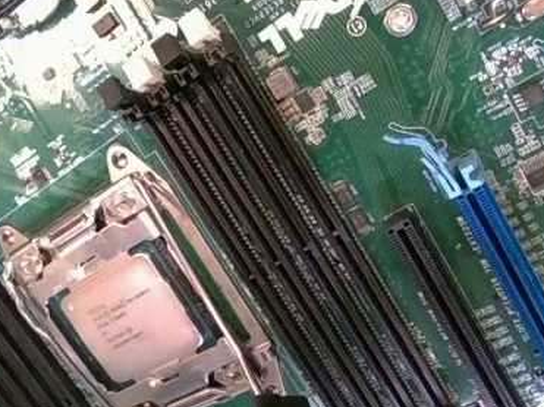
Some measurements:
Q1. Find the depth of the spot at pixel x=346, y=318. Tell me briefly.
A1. About 0.182 m from the camera.

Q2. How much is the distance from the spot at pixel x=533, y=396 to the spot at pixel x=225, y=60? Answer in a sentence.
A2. It's about 0.140 m.

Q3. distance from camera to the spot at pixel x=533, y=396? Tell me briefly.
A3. About 0.181 m.

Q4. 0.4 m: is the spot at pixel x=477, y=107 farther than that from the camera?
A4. no

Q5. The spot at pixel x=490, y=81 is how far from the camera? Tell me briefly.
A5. 0.160 m, roughly.

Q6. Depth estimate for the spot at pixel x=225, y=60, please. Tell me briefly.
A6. 0.167 m, roughly.

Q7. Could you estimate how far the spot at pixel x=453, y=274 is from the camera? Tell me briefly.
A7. Close to 0.176 m.

